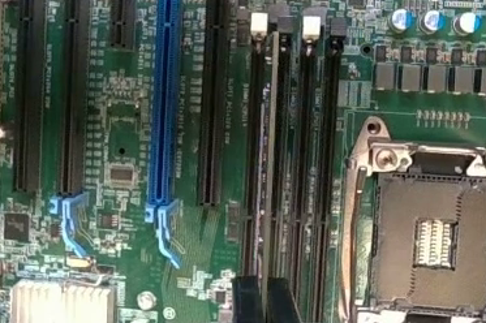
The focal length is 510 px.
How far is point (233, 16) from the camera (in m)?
0.221
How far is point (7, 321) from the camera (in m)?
0.235
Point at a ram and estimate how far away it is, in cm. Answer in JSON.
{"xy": [270, 172], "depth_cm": 21.6}
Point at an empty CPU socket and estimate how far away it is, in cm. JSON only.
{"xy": [437, 238], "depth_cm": 21.4}
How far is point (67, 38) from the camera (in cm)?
21.6
